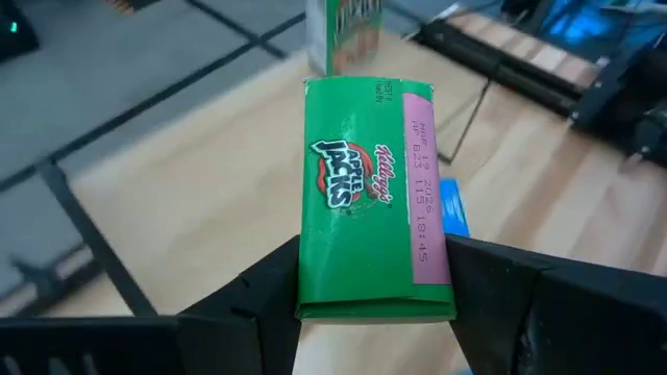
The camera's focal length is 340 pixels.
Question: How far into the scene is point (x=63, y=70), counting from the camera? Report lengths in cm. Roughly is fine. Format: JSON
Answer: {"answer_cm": 197}

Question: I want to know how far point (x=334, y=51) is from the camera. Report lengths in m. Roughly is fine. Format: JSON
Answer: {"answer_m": 0.35}

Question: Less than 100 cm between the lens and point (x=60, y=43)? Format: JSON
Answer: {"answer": false}

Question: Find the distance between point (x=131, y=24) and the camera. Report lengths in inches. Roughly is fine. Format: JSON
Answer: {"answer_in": 89}

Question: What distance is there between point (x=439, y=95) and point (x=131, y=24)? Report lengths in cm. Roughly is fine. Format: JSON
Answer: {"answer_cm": 261}

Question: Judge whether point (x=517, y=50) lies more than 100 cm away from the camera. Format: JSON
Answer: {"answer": false}

